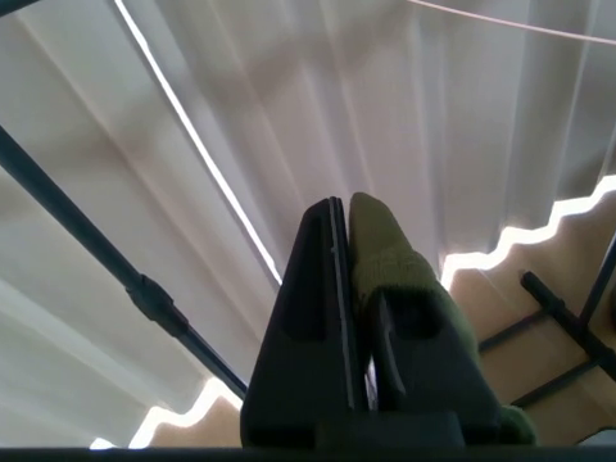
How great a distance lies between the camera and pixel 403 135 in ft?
2.686

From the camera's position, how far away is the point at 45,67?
19.93 inches

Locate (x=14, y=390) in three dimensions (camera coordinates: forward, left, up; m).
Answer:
(0.893, 0.628, -0.343)

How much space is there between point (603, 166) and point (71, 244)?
132.0 centimetres

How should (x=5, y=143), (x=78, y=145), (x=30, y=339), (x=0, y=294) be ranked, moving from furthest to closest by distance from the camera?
(x=30, y=339) > (x=0, y=294) > (x=78, y=145) > (x=5, y=143)

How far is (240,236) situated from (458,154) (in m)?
0.509

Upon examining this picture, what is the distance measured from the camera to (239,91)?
24.62 inches

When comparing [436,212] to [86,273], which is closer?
[86,273]

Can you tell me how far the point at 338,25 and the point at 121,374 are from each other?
910 millimetres

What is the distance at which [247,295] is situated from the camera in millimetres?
972

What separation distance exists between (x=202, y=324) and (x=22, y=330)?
34.1cm

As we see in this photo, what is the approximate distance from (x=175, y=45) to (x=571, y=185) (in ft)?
3.688

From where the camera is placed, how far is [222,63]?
1.921 ft

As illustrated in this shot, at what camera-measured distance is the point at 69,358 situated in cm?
90.5

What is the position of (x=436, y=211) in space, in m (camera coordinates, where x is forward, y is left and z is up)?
(1.025, -0.318, 0.049)

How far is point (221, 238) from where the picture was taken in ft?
2.665

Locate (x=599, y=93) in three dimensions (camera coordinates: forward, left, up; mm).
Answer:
(942, -671, 318)

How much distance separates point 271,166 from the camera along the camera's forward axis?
0.747 m

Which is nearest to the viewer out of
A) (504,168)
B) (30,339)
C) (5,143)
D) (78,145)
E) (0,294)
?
(5,143)

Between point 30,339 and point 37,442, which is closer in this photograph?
point 30,339

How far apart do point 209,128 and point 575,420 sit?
1.068 m

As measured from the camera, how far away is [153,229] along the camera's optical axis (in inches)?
28.70

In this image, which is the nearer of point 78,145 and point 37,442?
point 78,145
